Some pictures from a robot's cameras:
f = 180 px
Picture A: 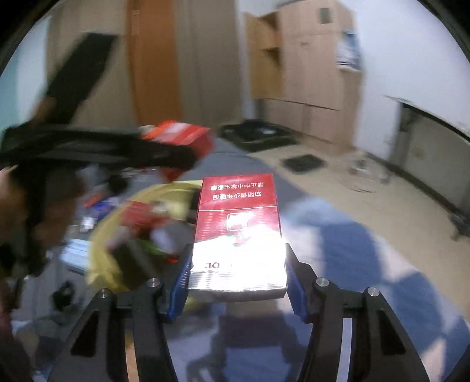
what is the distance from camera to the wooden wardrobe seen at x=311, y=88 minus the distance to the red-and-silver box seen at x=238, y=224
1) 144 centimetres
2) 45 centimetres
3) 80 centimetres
1
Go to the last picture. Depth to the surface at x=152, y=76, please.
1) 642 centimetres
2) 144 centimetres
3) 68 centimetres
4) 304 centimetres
2
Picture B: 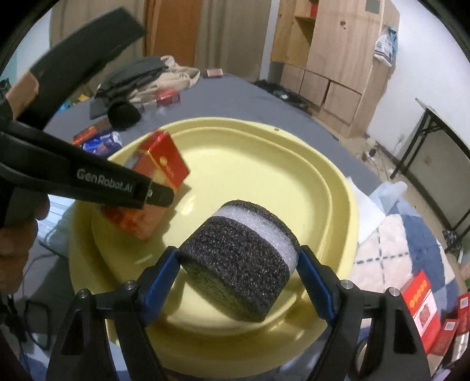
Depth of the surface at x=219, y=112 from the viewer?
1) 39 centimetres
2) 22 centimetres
1
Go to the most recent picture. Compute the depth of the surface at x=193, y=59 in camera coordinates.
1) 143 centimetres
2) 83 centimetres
1
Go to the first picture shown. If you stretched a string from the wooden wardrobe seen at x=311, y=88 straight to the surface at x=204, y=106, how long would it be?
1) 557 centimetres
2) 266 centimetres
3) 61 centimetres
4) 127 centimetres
4
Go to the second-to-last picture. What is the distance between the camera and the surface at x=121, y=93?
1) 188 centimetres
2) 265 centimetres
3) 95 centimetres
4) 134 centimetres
4
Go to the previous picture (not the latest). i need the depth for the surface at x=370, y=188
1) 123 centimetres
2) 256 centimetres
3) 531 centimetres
1
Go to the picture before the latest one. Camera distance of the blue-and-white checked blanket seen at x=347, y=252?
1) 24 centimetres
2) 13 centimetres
1
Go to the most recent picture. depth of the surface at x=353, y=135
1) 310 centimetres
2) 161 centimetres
2
